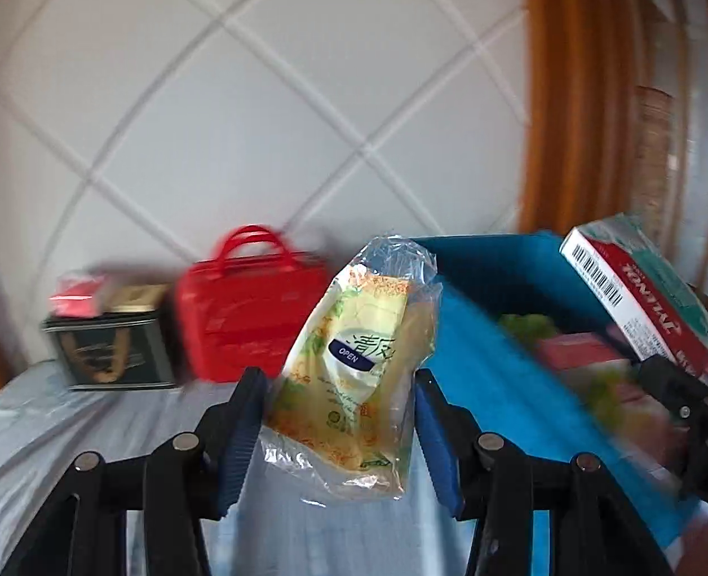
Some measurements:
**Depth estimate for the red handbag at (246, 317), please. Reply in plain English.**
I'd say 0.588 m.

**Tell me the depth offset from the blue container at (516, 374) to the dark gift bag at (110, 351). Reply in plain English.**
Roughly 0.269 m farther from the camera.

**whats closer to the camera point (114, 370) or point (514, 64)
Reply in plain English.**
Point (114, 370) is closer to the camera.

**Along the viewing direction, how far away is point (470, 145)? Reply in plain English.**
Depth: 0.776 m.

